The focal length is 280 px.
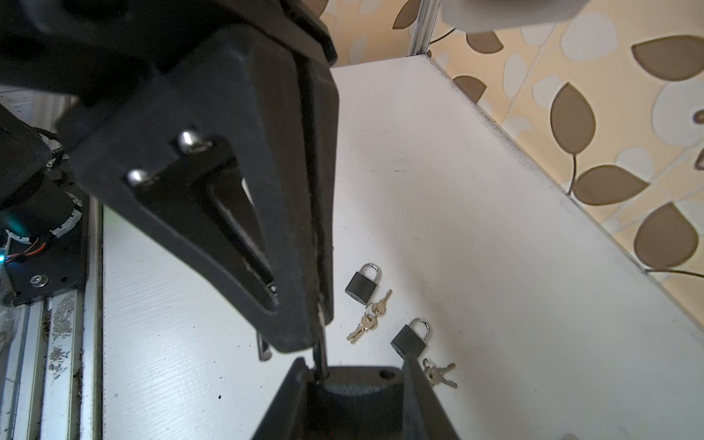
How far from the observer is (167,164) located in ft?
0.225

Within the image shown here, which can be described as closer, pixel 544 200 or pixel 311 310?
pixel 311 310

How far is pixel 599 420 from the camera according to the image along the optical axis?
1.014ft

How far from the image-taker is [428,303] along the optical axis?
360mm

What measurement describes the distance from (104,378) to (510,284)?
49.1 centimetres

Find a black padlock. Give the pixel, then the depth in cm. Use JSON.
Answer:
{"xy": [353, 398], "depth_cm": 8.5}

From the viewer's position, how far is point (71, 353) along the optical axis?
0.949 ft

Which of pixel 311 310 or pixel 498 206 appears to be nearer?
pixel 311 310

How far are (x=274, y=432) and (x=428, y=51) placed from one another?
0.869m

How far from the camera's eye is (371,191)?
45.1cm

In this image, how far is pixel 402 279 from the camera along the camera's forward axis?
0.373 metres

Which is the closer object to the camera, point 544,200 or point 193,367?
point 193,367

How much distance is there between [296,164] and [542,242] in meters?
0.486

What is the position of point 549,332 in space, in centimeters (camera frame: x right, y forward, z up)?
(26.0, 35.8, -13.8)

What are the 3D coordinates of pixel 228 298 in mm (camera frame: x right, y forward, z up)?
(-38, 86, -23)

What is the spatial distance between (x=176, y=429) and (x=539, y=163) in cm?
69.2

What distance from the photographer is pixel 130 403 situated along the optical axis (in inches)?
10.83

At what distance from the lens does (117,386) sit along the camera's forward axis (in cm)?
28.1
